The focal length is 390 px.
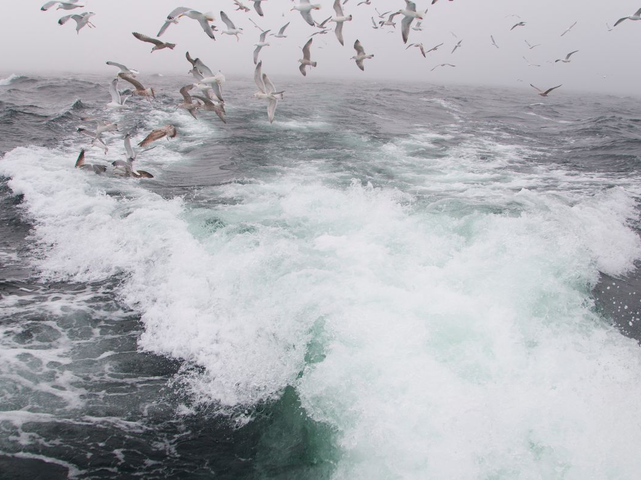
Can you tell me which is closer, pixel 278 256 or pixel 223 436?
pixel 223 436

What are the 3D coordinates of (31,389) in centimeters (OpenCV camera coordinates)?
(-345, 178, 464)

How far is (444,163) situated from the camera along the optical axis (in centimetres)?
1385

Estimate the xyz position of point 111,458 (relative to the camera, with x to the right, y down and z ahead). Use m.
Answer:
(-2.18, 2.27, 4.06)

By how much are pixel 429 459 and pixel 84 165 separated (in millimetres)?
6749

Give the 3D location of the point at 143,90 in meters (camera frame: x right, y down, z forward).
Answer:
(-2.80, -2.38, 6.16)

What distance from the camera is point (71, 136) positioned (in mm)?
14375

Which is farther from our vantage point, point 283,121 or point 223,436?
point 283,121

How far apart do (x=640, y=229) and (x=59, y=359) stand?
11716mm

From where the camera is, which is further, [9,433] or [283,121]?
[283,121]

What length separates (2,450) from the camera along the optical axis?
3961 mm

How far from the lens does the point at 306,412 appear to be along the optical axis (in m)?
4.66

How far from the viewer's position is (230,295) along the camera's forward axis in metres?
6.27

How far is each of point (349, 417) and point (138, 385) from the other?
2.65 m

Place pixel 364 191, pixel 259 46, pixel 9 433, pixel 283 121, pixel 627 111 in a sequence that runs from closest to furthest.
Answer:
pixel 9 433, pixel 259 46, pixel 364 191, pixel 283 121, pixel 627 111

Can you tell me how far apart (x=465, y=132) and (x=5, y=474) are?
20.7 meters

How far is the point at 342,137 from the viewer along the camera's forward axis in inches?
654

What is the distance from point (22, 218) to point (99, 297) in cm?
383

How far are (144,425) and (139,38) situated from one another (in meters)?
5.11

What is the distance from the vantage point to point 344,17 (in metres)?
6.33

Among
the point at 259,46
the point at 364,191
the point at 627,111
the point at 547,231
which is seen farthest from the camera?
the point at 627,111

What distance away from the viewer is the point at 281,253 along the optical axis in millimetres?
7234

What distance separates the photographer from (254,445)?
4.32 m
